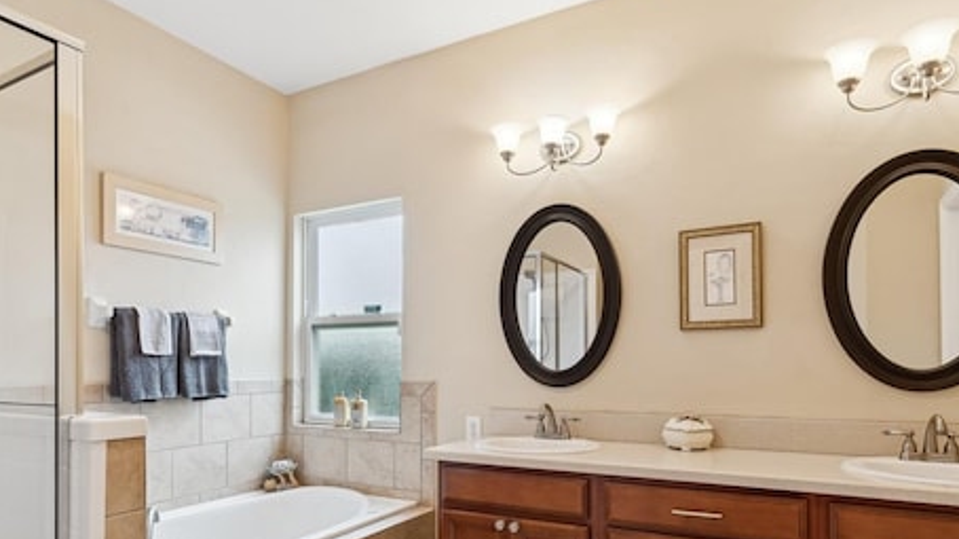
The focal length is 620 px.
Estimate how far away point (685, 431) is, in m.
2.25
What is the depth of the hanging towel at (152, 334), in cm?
268.4
